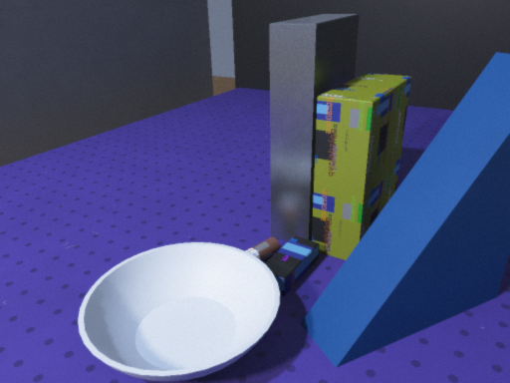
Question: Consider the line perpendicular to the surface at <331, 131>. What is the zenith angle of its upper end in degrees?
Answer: roughly 90°

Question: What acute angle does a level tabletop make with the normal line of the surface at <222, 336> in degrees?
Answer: roughly 90°

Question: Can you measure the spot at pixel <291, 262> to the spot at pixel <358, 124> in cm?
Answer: roughly 11.4 centimetres

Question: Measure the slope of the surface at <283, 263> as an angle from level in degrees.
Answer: roughly 0°

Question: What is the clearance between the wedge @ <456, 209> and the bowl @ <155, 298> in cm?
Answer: roughly 3.0 centimetres

